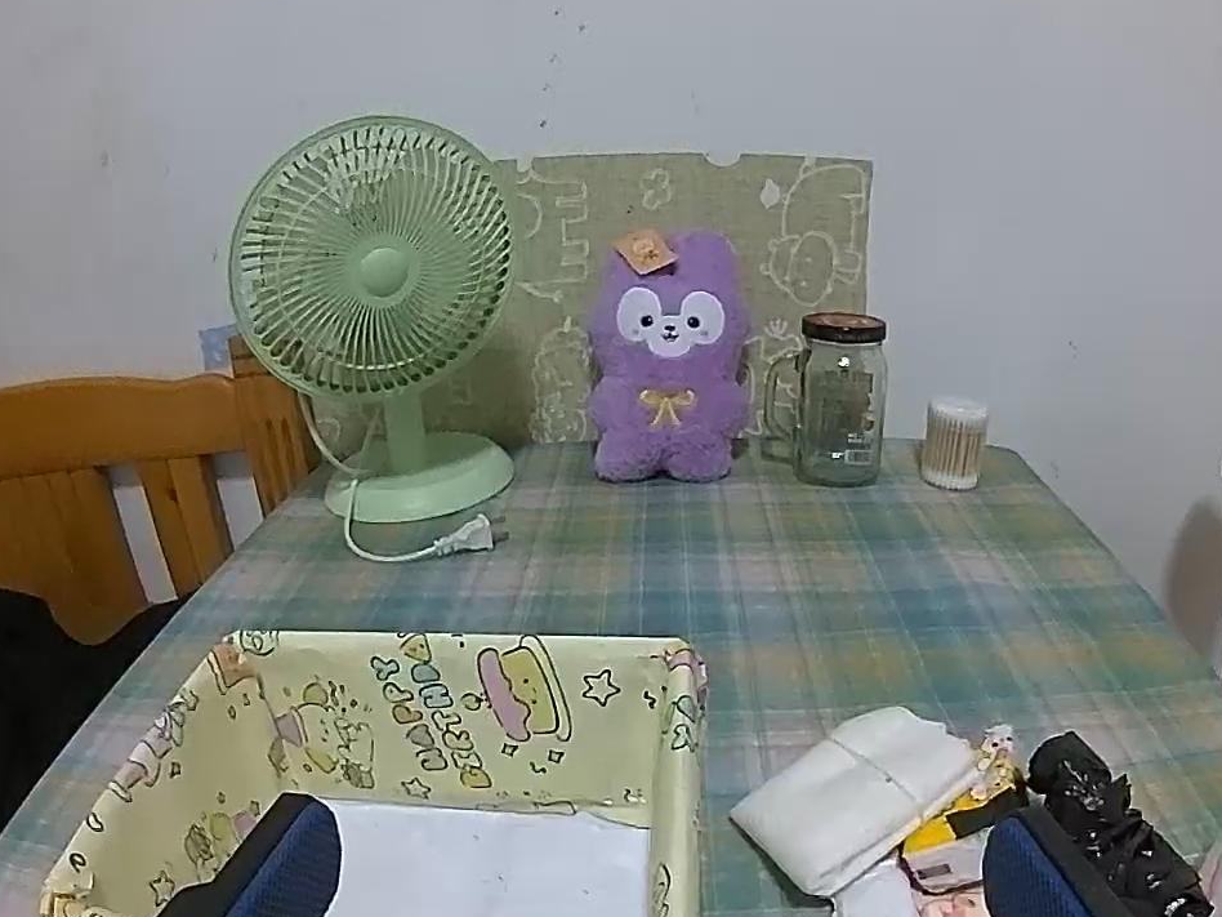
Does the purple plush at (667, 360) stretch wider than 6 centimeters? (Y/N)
Y.
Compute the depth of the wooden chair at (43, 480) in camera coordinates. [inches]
That's 29.7 inches.
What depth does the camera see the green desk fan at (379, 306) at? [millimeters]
502 millimeters, roughly.
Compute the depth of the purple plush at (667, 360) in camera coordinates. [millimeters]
It's 637 millimeters away.
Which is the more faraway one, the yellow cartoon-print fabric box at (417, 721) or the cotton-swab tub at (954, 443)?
The cotton-swab tub is further.
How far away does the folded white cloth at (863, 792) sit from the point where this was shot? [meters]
Roughly 0.297 meters from the viewpoint.
